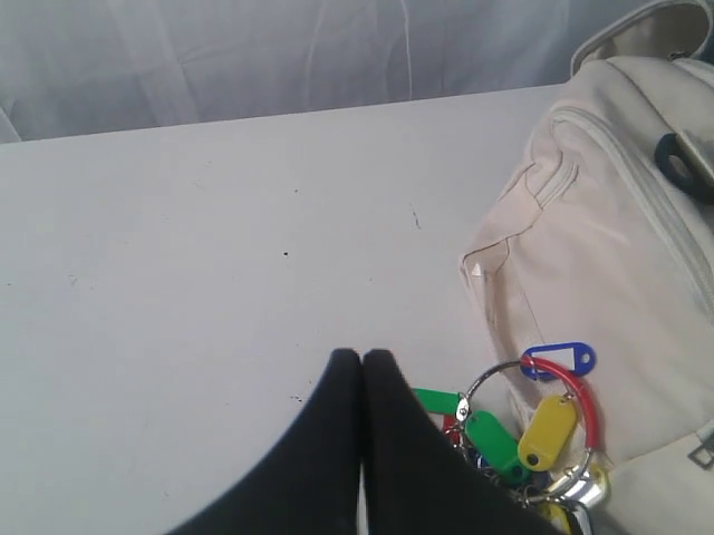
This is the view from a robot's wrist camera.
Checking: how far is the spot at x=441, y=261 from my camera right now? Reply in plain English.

Relative to the camera, the spot at x=441, y=261 sits at a depth of 48.8 cm.

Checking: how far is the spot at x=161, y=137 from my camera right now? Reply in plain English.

Relative to the camera, the spot at x=161, y=137 sits at a depth of 68.2 cm.

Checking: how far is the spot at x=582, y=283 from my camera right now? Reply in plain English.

Relative to the camera, the spot at x=582, y=283 sits at a depth of 36.6 cm.

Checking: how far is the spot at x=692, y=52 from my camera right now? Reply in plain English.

Relative to the camera, the spot at x=692, y=52 sits at a depth of 37.7 cm.

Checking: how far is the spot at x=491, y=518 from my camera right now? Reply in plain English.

Relative to the camera, the spot at x=491, y=518 sits at a depth of 6.1 cm.

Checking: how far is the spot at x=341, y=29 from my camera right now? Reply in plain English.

Relative to the camera, the spot at x=341, y=29 sits at a depth of 70.8 cm.

